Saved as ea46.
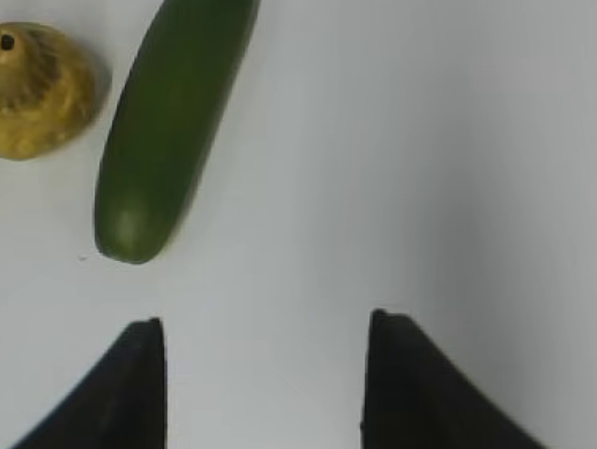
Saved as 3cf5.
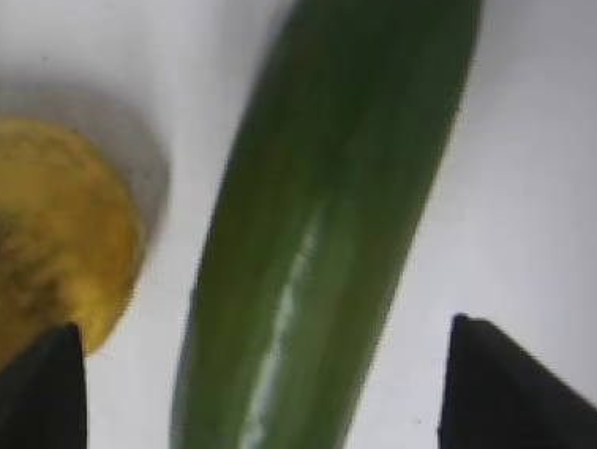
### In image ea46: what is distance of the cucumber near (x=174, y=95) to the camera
roughly 37.1 cm

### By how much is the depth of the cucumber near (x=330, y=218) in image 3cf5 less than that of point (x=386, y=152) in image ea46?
22.2 cm

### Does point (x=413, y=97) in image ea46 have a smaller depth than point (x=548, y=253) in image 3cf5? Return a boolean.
false

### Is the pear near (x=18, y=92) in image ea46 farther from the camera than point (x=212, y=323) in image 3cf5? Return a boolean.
true

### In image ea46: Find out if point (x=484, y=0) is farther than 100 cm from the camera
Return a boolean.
false

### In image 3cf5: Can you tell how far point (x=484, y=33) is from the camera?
roughly 19.7 cm

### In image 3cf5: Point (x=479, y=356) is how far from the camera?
roughly 10.4 cm

